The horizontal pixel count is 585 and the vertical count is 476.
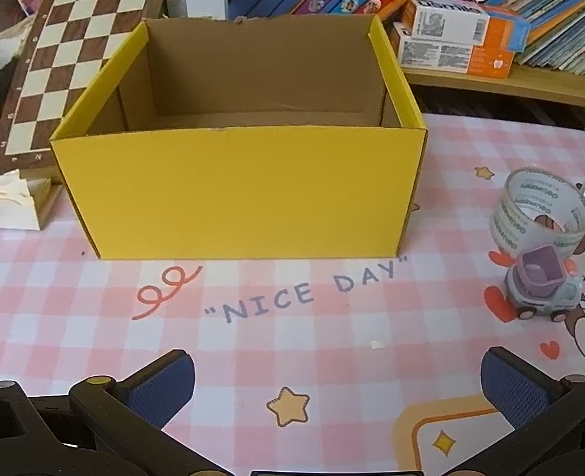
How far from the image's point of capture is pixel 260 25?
393 mm

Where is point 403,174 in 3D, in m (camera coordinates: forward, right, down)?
(0.269, 0.069, -0.040)

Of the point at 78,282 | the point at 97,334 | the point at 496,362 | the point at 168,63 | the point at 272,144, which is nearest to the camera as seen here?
the point at 496,362

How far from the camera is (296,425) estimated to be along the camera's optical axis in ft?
0.806

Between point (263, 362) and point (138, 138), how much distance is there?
0.159m

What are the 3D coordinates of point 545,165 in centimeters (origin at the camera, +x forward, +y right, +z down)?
(41.8, 27.2, -8.0)

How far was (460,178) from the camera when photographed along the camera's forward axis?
0.399m

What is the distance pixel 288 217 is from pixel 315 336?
8.2 cm

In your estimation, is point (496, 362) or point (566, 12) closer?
point (496, 362)

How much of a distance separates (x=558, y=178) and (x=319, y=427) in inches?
11.46

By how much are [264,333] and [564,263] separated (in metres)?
0.219

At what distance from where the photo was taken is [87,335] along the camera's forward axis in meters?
0.285

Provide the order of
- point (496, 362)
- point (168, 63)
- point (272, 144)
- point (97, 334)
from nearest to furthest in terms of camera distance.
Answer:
point (496, 362) → point (272, 144) → point (97, 334) → point (168, 63)

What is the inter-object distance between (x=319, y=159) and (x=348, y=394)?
144 millimetres

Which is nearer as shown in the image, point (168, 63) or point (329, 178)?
point (329, 178)

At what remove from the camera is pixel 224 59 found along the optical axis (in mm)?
419

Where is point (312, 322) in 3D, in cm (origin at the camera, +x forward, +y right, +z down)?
(29.4, 1.3, 5.7)

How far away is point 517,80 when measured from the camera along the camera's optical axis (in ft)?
1.550

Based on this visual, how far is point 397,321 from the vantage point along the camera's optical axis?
0.965 feet

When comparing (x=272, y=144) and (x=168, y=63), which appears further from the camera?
(x=168, y=63)

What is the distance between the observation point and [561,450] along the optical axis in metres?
0.063

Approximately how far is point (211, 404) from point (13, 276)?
21.1cm

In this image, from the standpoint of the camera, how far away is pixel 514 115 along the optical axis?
62.0 centimetres
